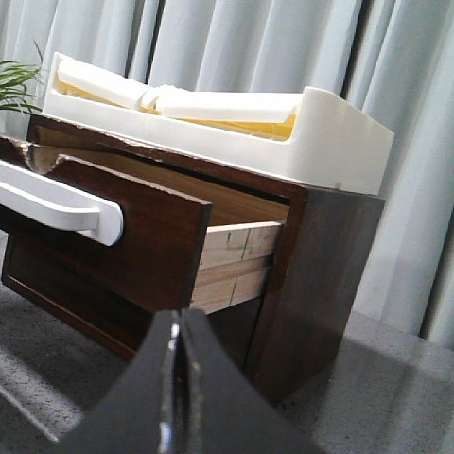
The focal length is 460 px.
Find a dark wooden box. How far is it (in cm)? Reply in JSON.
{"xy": [283, 333], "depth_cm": 38.9}
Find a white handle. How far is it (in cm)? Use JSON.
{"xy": [61, 207], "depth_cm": 31.0}
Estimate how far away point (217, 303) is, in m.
0.31
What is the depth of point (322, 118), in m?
0.36
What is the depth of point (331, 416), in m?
0.45
